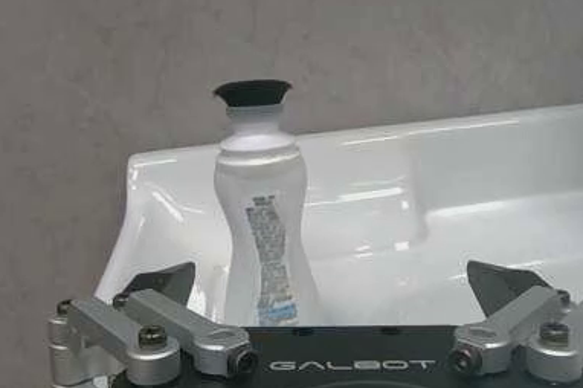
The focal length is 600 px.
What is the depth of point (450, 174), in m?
0.476
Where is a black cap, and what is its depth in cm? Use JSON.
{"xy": [246, 93], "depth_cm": 27.2}
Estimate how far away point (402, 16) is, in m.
0.468
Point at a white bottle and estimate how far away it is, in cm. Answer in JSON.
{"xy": [260, 173], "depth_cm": 26.7}
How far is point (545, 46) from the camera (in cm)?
49.0
